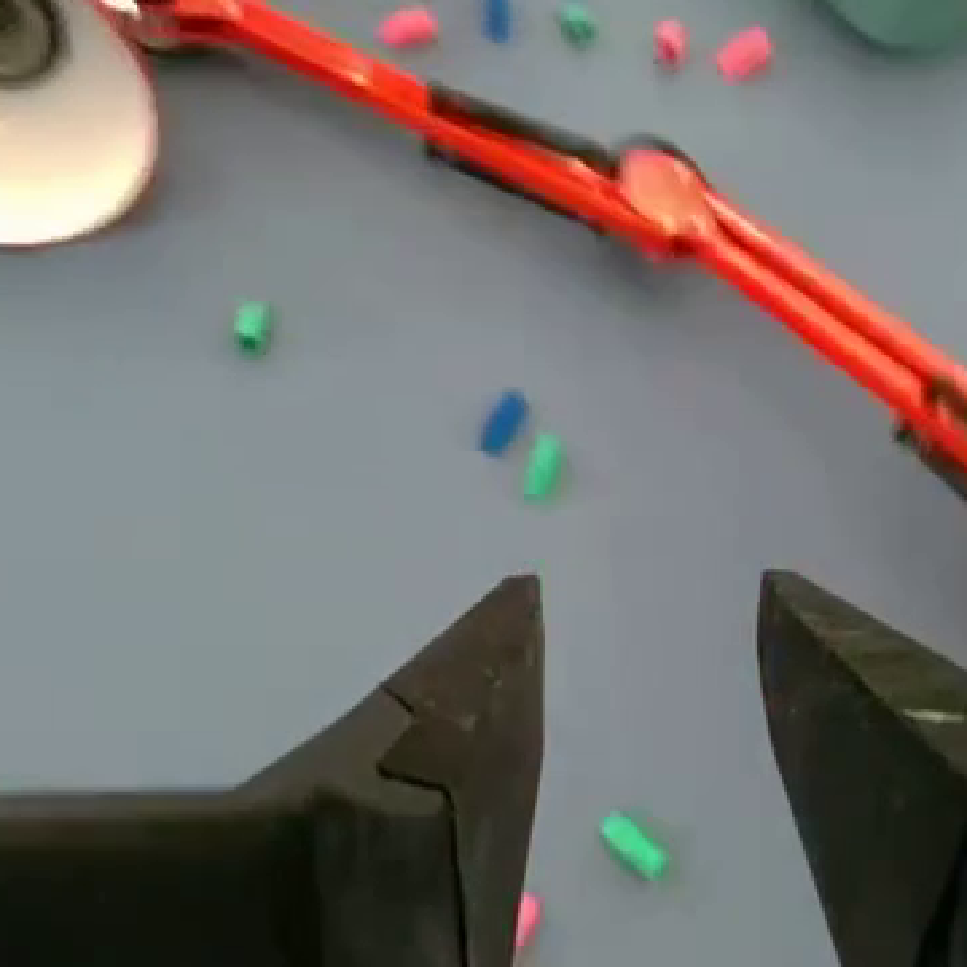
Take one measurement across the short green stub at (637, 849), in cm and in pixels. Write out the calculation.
True size ≈ 2.5 cm
Edge pixels: (605, 817), (662, 874)
Size in the image = √((662 - 605)² + (874 - 817)²) = 81 px
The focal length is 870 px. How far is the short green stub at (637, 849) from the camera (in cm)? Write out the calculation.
Distance = focal length × true size / size in the image = 870 × 2.5 / 81 = 26.9 cm
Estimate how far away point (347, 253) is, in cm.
36.3
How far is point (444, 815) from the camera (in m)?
0.061
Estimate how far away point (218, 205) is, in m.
0.367
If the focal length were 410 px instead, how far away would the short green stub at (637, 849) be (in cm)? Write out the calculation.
Distance = focal length × true size / size in the image = 410 × 2.5 / 81 = 12.7 cm
